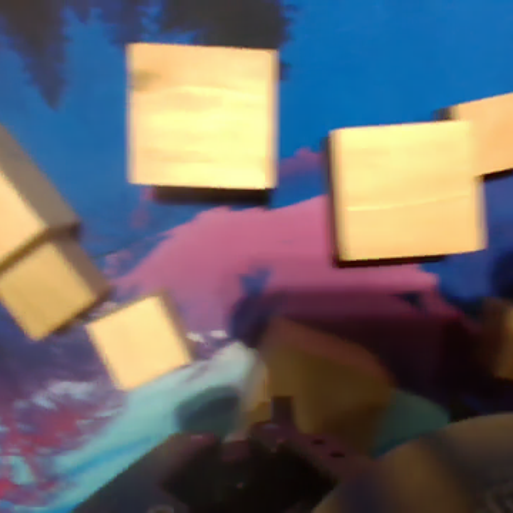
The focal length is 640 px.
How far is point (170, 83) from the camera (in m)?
0.23
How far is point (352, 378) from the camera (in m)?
0.24
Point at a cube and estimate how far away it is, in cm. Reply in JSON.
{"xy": [204, 87], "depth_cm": 22.6}
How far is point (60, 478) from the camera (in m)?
0.29
